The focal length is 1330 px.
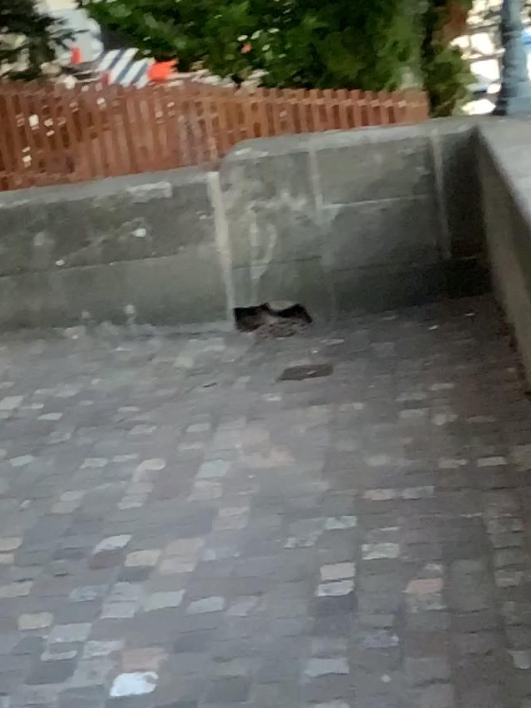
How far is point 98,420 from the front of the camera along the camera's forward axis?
189 inches

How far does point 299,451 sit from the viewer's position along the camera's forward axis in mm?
4217

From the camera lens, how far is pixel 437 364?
499 cm

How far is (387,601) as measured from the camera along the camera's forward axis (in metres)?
3.07

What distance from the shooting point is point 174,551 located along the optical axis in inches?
138

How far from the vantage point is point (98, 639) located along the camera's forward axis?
3.06 meters
